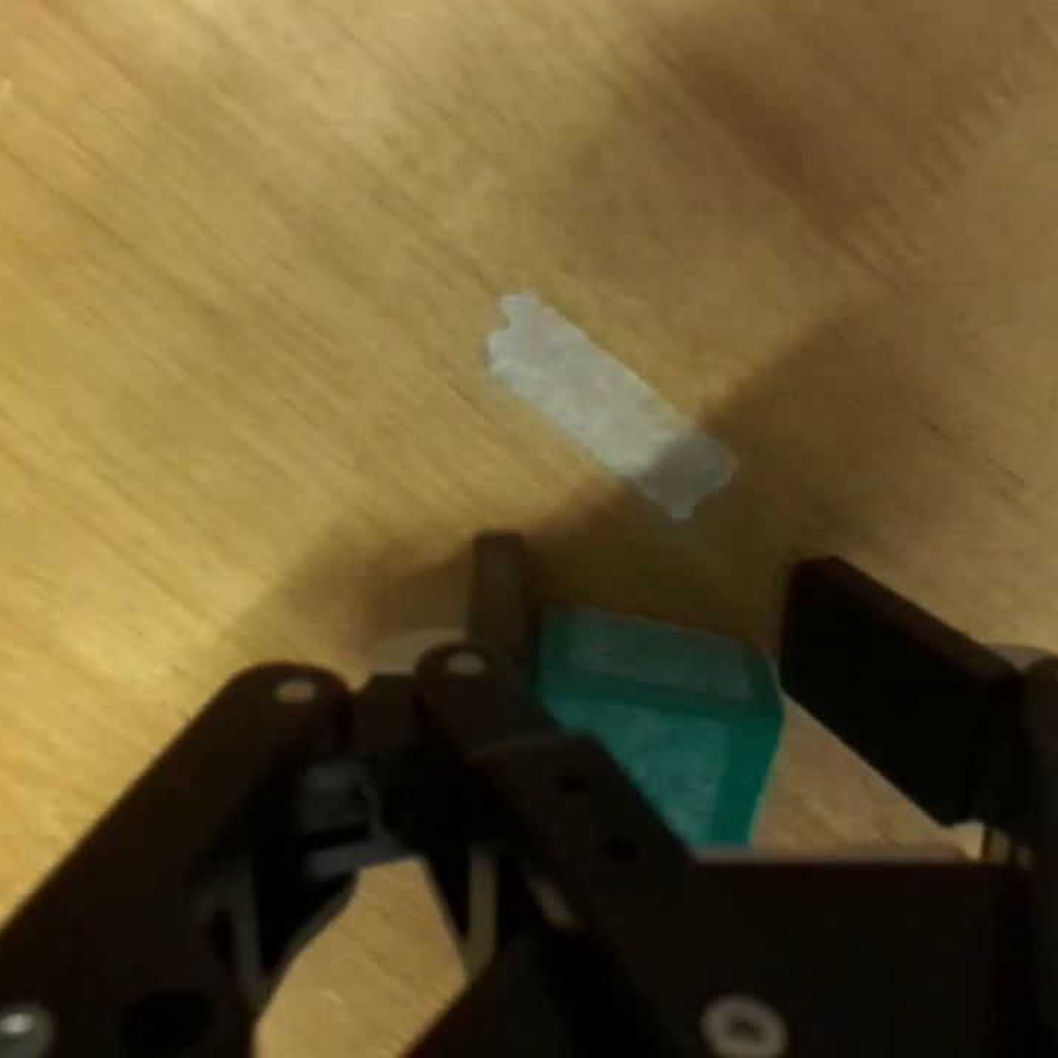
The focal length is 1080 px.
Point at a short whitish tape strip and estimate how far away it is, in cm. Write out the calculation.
Pixel: (547, 362)
Endpoints: (506, 328), (710, 494)
Size in pixels = sqrt((710 - 506)^2 + (494 - 328)^2) = 263 px
Real size ≈ 3.8 cm
Depth = focal length * real size / size in pixels = 1080 * 3.8 / 263 = 15.6 cm
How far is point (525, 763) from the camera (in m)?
0.10
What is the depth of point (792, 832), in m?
0.18
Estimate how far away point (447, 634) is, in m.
0.17
